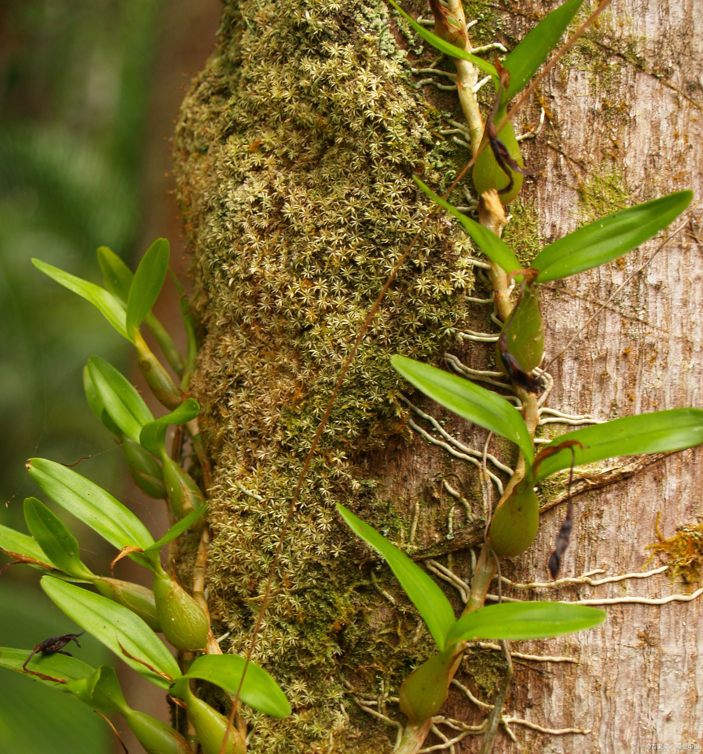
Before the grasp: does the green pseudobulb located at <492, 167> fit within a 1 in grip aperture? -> yes
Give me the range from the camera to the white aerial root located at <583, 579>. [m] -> The depth is 0.159 m.
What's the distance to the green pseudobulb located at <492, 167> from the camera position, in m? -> 0.163 m from the camera.
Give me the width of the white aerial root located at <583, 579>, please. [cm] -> I'd say 0.2 cm.
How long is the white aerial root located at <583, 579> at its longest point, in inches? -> I'd say 1.7 in.
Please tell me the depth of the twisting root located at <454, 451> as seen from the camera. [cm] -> 16.8 cm.
